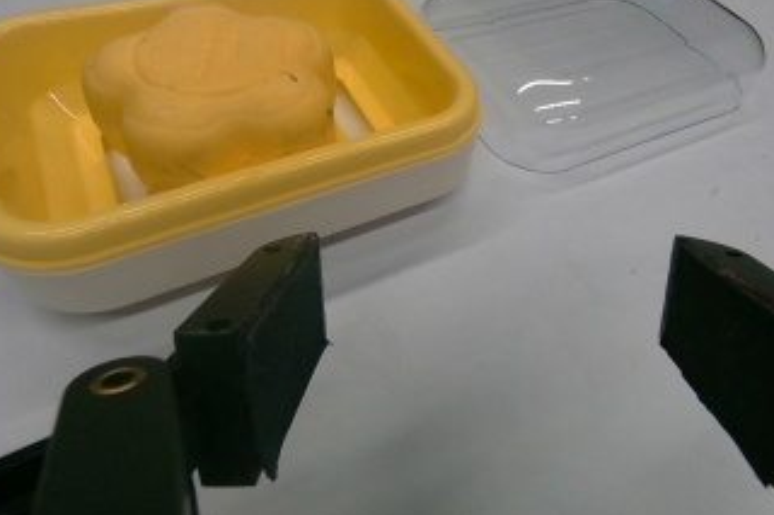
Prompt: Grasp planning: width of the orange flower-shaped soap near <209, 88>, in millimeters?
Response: 63

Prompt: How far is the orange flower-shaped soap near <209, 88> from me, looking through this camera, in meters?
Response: 0.127

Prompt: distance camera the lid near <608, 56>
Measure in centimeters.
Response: 23.7

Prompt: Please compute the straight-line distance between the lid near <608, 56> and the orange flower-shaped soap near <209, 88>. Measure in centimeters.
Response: 17.7

